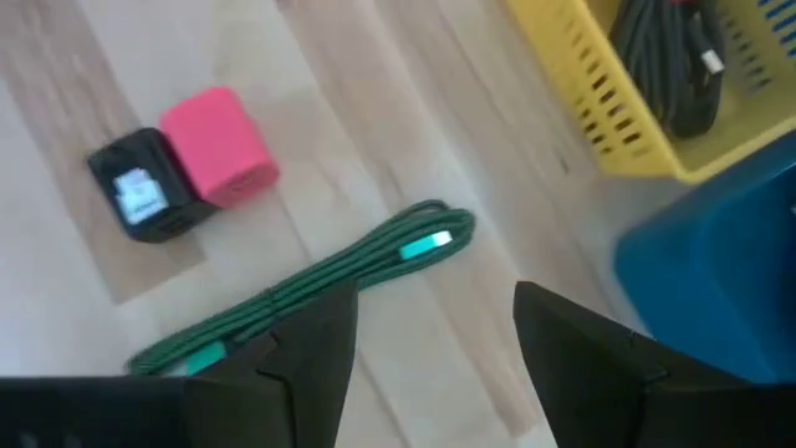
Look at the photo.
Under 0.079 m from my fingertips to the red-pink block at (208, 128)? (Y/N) N
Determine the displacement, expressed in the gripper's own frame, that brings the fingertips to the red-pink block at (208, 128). left 0.089 m, up 0.035 m, forward 0.073 m
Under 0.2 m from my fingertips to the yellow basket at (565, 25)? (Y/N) Y
